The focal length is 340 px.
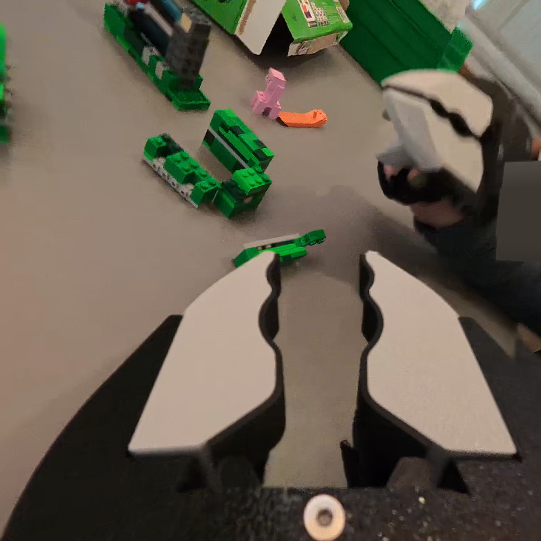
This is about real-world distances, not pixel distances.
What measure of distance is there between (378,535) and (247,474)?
0.023 metres

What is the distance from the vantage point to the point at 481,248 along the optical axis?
0.982 feet

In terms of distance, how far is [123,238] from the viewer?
0.202m

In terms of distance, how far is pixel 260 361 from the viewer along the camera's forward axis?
3.17 inches

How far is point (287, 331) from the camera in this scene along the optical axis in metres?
0.214

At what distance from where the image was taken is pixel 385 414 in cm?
6.5

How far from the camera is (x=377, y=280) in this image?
0.105m

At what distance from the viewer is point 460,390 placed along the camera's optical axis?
67 mm

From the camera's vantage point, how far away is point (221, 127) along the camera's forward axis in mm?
257

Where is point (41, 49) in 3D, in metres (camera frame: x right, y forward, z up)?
(-0.148, 0.257, 0.146)

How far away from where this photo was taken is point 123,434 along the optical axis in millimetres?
68

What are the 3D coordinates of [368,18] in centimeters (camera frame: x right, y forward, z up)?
(17.0, 57.5, 42.6)

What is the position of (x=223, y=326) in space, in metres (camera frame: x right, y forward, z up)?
(-0.011, 0.093, -0.015)

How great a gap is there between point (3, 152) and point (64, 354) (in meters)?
0.115
